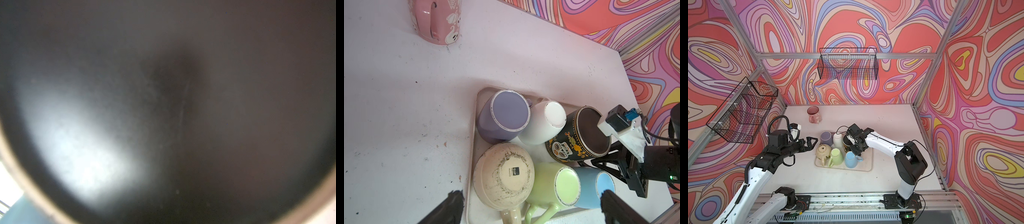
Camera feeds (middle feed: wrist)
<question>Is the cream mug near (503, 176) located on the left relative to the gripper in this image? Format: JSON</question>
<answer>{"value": true}</answer>
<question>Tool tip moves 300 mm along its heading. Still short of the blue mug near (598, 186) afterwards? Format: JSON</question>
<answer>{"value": false}</answer>
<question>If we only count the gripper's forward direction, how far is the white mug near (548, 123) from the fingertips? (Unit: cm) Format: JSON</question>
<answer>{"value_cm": 16.6}</answer>
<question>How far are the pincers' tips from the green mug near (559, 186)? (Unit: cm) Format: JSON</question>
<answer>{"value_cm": 15.1}</answer>
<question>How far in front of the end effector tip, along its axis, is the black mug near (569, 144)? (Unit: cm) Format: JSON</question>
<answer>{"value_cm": 17.6}</answer>
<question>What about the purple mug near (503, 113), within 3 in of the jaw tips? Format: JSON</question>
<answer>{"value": false}</answer>
